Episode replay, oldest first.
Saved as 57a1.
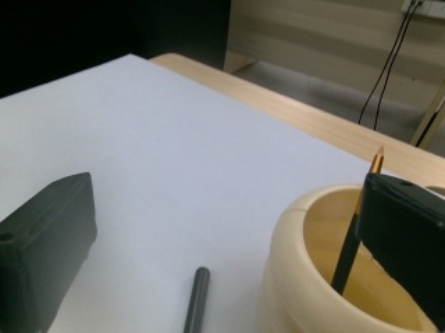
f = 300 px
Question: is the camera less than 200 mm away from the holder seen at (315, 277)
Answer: Yes.

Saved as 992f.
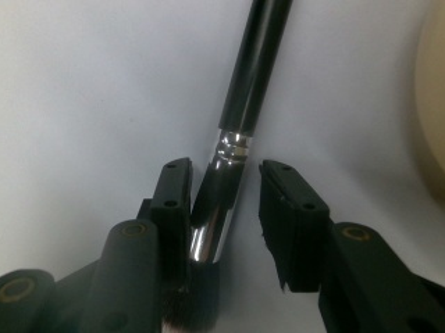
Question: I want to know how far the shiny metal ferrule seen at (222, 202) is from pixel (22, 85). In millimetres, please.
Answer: 93 mm.

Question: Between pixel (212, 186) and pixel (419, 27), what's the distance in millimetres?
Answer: 81 mm.

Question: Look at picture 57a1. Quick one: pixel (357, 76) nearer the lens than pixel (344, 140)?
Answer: No.

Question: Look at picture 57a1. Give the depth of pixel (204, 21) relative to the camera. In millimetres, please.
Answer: 1209 mm.

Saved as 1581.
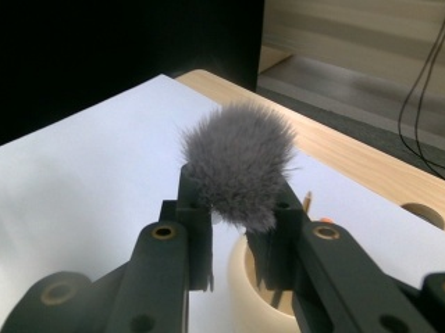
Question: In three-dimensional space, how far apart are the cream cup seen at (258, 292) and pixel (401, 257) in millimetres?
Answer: 201 mm.

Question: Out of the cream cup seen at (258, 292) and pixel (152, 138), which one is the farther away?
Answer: Pixel (152, 138).

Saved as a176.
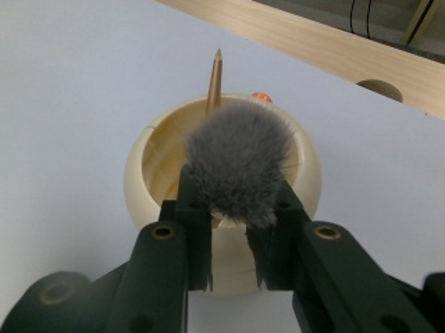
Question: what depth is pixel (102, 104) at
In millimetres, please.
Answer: 312 mm.

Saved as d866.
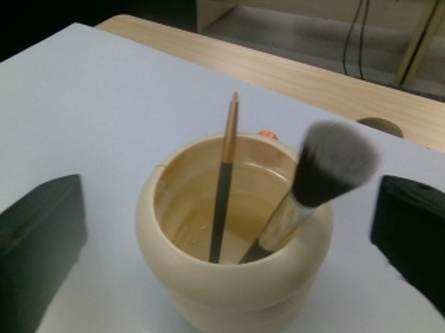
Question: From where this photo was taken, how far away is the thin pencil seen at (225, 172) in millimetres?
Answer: 174 mm.

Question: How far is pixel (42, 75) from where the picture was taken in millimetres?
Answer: 433 mm.

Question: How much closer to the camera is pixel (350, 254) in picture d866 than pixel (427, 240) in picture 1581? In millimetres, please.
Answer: 112 mm.

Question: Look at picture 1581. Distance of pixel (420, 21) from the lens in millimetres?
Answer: 1203 mm.

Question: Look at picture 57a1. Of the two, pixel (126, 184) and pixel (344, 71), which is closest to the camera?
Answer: Pixel (126, 184).

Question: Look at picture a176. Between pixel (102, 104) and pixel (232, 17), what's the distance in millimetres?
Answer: 227 mm.

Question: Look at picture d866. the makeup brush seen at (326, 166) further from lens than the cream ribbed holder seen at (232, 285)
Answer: No.

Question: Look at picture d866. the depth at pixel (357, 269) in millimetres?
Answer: 224 mm.

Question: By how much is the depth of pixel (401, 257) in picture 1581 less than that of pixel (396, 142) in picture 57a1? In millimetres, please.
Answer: 95 mm.

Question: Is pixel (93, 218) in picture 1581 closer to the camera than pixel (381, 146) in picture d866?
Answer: No.

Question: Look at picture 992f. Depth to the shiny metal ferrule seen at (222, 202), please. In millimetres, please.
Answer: 88 mm.

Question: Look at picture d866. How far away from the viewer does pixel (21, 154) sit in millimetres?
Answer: 325 mm.

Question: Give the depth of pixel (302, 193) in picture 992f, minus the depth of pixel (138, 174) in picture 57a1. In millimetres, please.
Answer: -249 mm.

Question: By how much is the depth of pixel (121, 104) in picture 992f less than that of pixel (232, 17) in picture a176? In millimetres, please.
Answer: 308 mm.

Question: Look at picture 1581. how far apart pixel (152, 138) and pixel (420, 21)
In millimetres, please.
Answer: 1227 mm.

